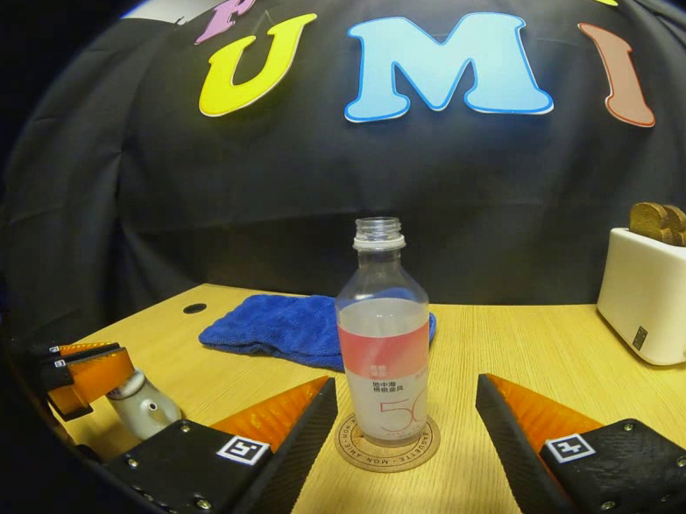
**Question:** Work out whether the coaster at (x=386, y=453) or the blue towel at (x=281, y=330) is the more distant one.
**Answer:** The blue towel

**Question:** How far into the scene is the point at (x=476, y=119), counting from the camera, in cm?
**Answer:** ~36.0cm

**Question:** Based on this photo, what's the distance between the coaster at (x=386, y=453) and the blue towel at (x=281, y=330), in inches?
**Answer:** ~9.1in

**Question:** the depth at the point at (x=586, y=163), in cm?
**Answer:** ~30.3cm

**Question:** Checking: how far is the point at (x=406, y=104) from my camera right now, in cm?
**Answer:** ~39.5cm

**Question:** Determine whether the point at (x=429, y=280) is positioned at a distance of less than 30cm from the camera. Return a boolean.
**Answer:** False

